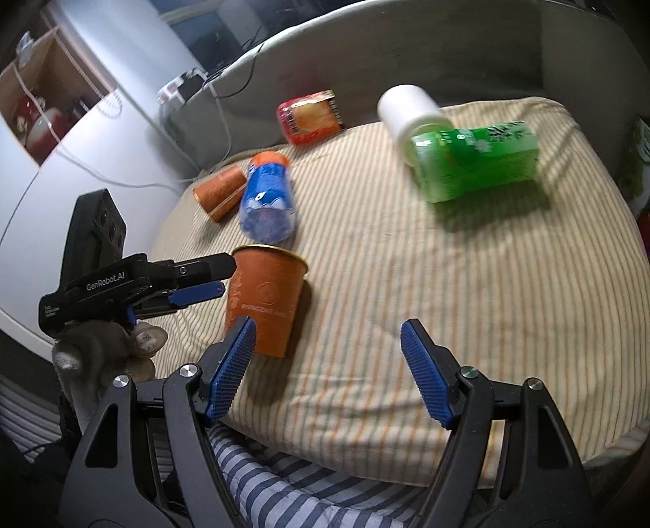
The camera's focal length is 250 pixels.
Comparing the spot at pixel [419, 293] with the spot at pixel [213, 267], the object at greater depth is the spot at pixel [419, 293].
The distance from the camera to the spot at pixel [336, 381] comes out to 0.18 meters.
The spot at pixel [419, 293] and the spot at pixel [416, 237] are 0.06 meters apart.
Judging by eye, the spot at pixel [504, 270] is 0.16 meters from the camera.
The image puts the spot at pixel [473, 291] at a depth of 0.16 meters.
